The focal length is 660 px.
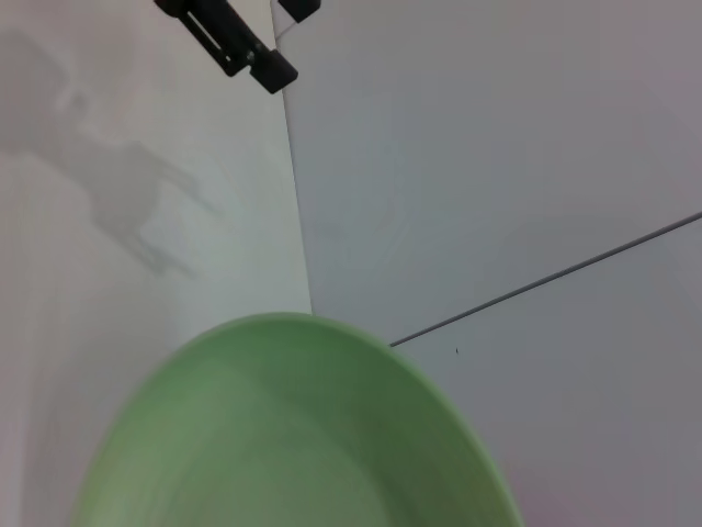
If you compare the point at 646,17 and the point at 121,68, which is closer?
the point at 646,17

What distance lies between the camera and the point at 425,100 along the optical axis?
1.910 feet

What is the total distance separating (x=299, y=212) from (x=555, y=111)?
0.269 m

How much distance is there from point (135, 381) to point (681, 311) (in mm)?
346

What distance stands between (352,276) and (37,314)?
0.863 feet

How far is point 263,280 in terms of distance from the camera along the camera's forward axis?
1.904ft

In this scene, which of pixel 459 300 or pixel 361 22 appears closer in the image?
pixel 459 300

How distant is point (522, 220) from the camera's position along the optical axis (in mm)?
487

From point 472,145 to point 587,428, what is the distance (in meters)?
0.236

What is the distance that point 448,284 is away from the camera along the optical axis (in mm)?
517

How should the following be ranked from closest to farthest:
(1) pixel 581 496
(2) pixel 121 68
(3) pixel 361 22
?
(1) pixel 581 496
(2) pixel 121 68
(3) pixel 361 22

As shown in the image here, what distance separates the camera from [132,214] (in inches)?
19.47

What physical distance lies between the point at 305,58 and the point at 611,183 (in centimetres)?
38.9

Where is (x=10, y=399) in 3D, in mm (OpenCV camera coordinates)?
(-195, 75, 375)

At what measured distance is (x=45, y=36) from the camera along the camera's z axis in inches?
19.67

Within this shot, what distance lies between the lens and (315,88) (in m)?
0.692

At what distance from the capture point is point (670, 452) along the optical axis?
1.261 ft

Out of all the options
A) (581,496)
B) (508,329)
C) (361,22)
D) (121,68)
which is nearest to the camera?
(581,496)

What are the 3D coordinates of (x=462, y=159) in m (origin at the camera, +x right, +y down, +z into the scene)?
(0.084, -0.085, 0.537)

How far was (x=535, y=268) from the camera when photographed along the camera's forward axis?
0.470m

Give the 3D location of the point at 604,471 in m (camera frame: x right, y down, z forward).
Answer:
(0.149, 0.125, 0.406)

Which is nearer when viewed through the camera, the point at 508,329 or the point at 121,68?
the point at 508,329

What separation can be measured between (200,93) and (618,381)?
432 mm
